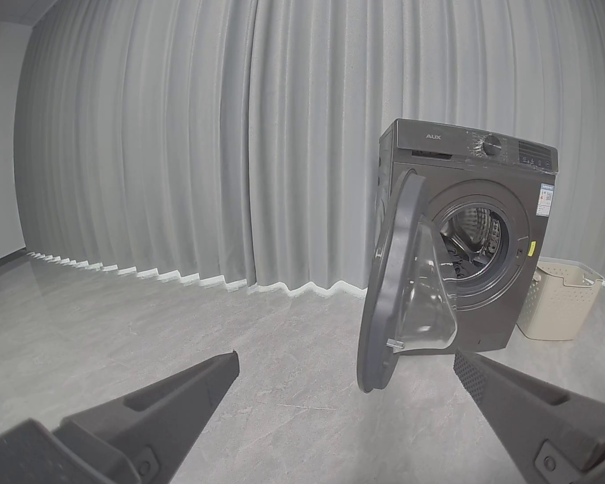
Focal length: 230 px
Question: The spot at pixel (358, 246) from the spot at pixel (149, 118), distance?
(A) 145.6 cm
(B) 66.2 cm
(C) 320.4 cm
Answer: (A)

Question: Verify: the spot at pixel (358, 246) has smaller depth from the camera than the spot at pixel (321, 88).
(A) No
(B) Yes
Answer: (A)

Question: Tell me which of the spot at pixel (340, 368) and the spot at pixel (511, 187) is more distant from the lens.
(A) the spot at pixel (340, 368)
(B) the spot at pixel (511, 187)
Answer: (A)

Question: Could you estimate how far the spot at pixel (243, 321) is from the camera?
(A) 525.9 cm
(B) 310.9 cm
(C) 183.8 cm
(D) 108.7 cm
Answer: (D)

Question: camera to the spot at pixel (149, 118) distance pls
(A) 117.2 cm
(B) 72.7 cm
Answer: (A)

Question: Not the pixel distance, the real one: how far is the spot at pixel (340, 368) from the spot at pixel (321, 88)?
(A) 123.3 cm
(B) 194.6 cm
Answer: (A)

